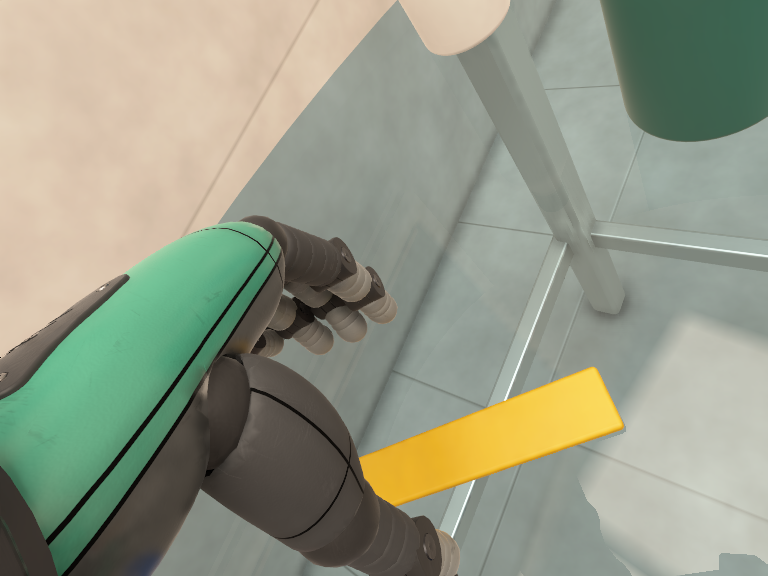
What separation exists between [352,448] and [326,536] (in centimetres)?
1.9

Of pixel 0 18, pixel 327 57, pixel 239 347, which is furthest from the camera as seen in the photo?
pixel 327 57

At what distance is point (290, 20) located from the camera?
0.770m

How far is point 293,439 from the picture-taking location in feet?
0.320

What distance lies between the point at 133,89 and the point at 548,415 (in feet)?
2.085

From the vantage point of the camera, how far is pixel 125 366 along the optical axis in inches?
3.18

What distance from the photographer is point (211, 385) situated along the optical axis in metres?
0.093

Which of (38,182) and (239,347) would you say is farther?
(38,182)

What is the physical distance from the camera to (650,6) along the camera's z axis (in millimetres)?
183

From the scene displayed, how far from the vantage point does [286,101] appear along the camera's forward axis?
2.602ft

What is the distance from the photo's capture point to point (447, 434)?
0.236 metres

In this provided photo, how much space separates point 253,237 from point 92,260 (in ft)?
1.970

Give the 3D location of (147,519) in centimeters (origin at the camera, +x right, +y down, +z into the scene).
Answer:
(-3.5, 3.4, 7.3)

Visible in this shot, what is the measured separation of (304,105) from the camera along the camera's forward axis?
0.821 meters

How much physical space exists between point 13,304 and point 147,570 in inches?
24.89

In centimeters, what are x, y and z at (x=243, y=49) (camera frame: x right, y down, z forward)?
(-20.3, -34.4, 72.1)

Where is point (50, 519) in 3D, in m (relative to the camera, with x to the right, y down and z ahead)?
(-0.042, 0.029, 0.063)

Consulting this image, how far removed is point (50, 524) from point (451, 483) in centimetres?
18.7

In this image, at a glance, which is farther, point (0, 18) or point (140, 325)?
point (0, 18)

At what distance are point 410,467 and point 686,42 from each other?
0.212m

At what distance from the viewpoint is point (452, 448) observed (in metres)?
0.232

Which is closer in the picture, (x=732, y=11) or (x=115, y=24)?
(x=732, y=11)

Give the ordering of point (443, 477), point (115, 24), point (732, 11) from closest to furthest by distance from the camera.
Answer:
1. point (732, 11)
2. point (443, 477)
3. point (115, 24)
